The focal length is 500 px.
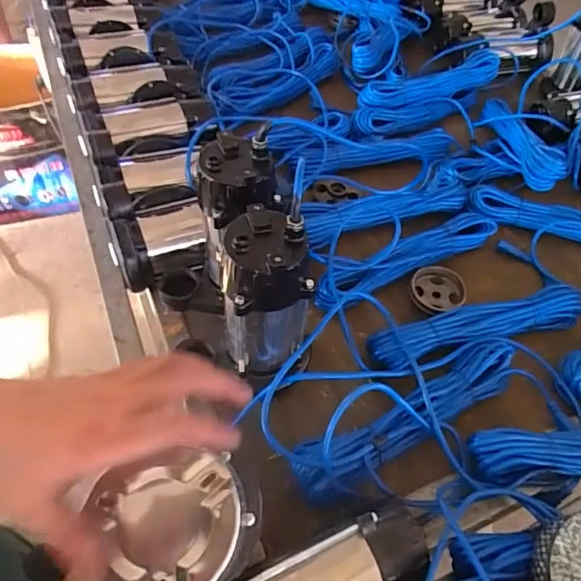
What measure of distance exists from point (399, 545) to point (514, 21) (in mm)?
1334

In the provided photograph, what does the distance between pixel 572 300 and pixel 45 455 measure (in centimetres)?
73.8

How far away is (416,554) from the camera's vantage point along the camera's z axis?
504 millimetres

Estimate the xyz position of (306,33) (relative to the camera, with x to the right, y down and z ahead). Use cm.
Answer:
(4.2, -63.4, 120.1)

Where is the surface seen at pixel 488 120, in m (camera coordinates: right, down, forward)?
(0.441, -0.379, 1.054)

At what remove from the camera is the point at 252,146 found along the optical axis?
575mm

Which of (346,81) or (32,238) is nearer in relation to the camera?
(346,81)

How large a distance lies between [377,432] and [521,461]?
18.2 cm

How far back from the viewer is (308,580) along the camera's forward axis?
0.49m

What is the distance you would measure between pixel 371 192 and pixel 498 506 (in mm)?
534

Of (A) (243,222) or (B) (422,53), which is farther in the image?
(B) (422,53)

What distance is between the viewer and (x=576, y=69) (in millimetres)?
1133

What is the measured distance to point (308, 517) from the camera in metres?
0.61

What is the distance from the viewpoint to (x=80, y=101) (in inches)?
32.62

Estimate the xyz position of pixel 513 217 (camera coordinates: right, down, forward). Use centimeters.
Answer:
(41.9, -13.8, 89.3)

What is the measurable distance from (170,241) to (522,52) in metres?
1.07

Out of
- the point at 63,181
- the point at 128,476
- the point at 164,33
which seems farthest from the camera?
the point at 63,181

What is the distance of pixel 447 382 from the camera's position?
663 mm

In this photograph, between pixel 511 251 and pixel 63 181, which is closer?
pixel 511 251

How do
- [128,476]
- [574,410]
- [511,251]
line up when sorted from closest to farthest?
1. [128,476]
2. [574,410]
3. [511,251]

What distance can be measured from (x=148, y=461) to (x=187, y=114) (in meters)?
0.73

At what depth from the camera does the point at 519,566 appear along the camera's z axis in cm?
52.1

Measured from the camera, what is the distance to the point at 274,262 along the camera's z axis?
48.1 centimetres
